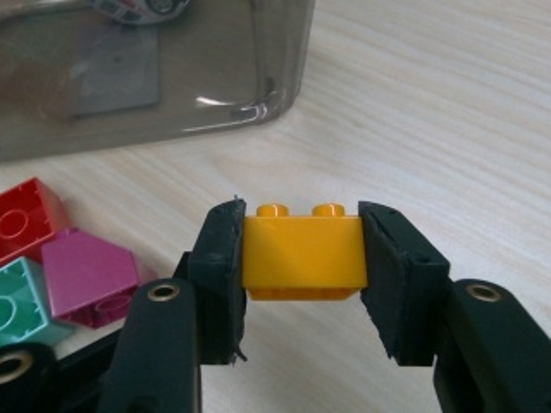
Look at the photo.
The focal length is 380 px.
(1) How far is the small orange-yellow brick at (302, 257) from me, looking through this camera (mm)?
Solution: 89
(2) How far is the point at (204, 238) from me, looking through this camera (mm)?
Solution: 79
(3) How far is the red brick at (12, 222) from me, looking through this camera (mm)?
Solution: 156
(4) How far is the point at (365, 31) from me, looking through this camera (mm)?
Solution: 224
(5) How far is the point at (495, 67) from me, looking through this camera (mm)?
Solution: 209
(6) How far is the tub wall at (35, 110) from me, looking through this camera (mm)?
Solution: 206
